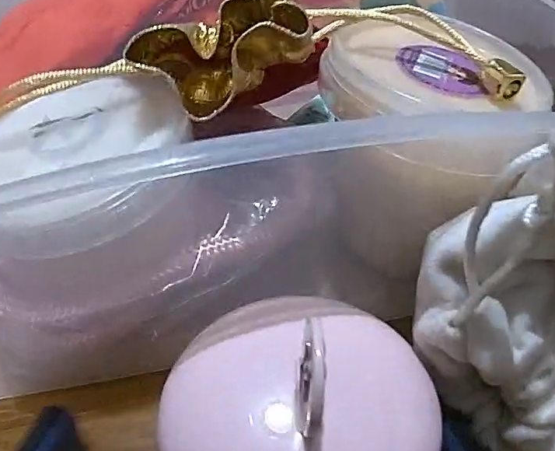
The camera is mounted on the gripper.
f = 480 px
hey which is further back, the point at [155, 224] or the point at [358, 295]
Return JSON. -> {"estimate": "point at [358, 295]"}
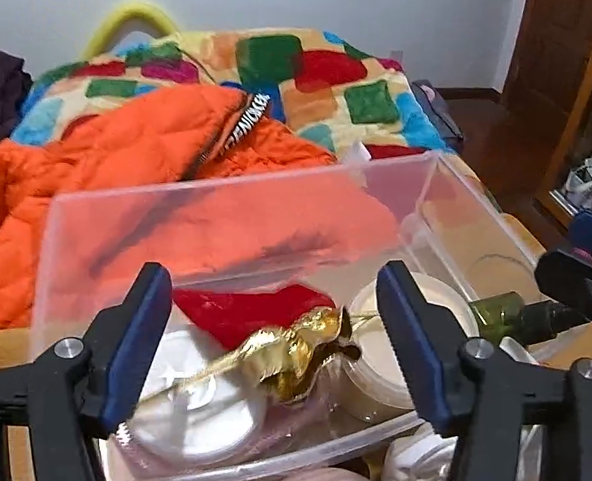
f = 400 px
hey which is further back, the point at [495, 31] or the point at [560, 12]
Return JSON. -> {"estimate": "point at [495, 31]"}
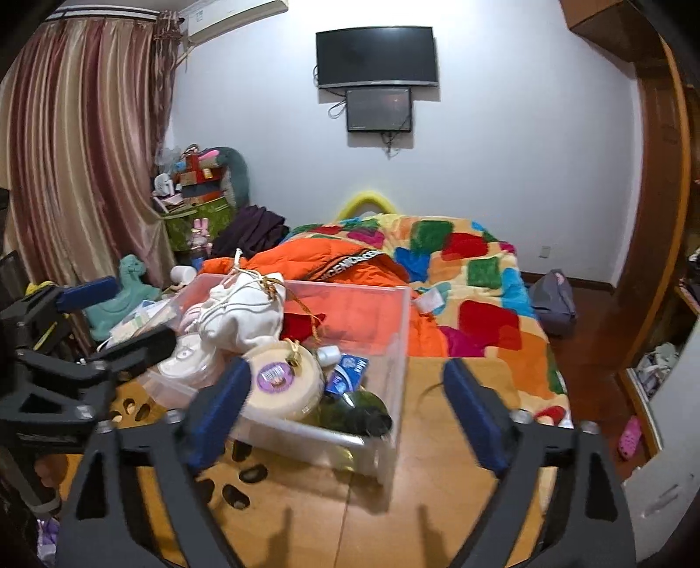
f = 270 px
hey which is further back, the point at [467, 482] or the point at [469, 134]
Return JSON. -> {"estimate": "point at [469, 134]"}
